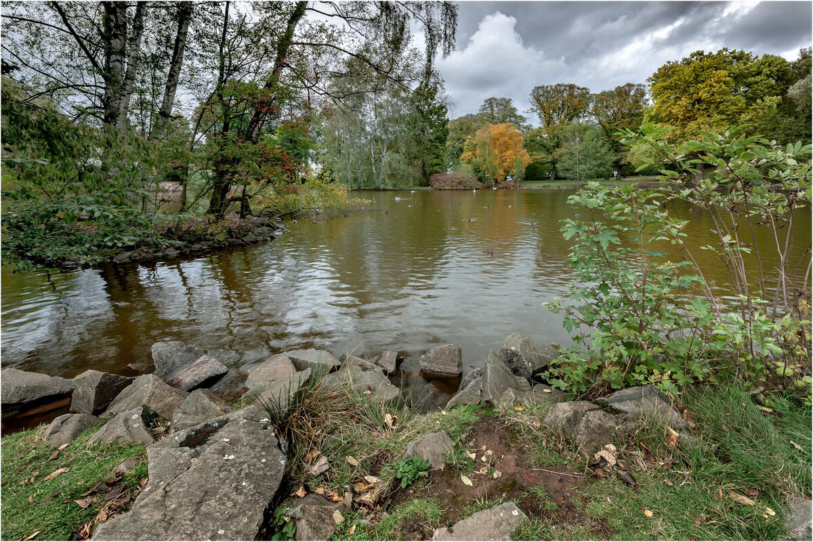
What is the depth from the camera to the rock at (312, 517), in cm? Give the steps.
Edges: (287, 511), (345, 511)
Real span parallel to the image plane ≈ 36.4 cm
Span in the image = 345 - 287 = 58 px
Focal length ≈ 350 px
Depth = focal length · real span / span in the image = 350 · 36.4 / 58 = 219.7 cm
